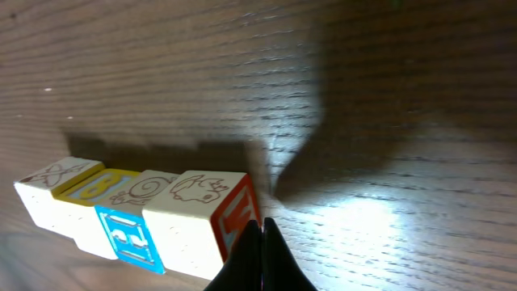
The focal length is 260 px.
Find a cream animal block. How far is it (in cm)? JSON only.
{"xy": [198, 214], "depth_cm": 8.7}
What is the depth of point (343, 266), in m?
0.11
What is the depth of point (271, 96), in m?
0.09
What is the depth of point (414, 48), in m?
0.07
